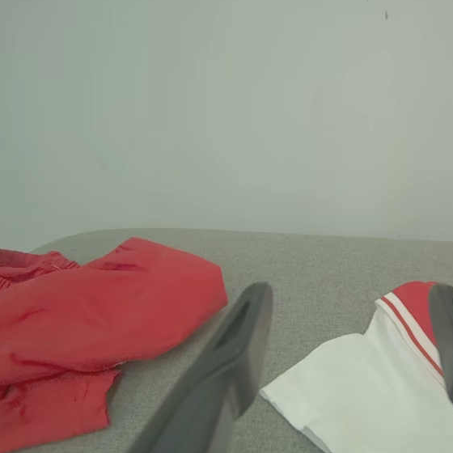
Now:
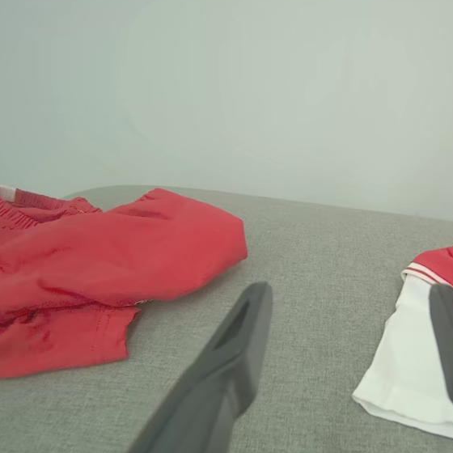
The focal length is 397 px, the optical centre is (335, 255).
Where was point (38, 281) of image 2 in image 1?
[11, 355]
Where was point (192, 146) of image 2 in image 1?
[168, 183]
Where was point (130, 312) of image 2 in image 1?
[109, 376]
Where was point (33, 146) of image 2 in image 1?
[6, 195]
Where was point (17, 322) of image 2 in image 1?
out of view
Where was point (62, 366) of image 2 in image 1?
[41, 441]
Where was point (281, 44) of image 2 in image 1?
[250, 79]
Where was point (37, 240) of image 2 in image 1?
[10, 304]
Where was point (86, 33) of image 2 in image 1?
[54, 79]
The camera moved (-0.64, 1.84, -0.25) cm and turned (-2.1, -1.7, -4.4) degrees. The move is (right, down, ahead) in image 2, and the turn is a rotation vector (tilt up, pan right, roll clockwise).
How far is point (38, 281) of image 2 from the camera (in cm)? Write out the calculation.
Match in image 1: (11, 355)
Lens distortion: too large to triangulate
Depth by eye ≈ 21.8 cm
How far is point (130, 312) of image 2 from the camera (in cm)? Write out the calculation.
Match in image 1: (109, 376)
Lens distortion: small
Corrected for the turn = (109, 376) rotated by (2.1, 1.7, 4.4) degrees = (119, 342)
Disparity in y = 342 - 312 = 30 px
Pixels from centre = 342 - 255 = 87 px
Depth = (focal length * move down - pixels from centre * move ahead) / disparity = (397 * 1.84 - 87 * (-0.25)) / 30 = (730.48 - (-21.75)) / 30 = 752.23 / 30 = 25.1 cm
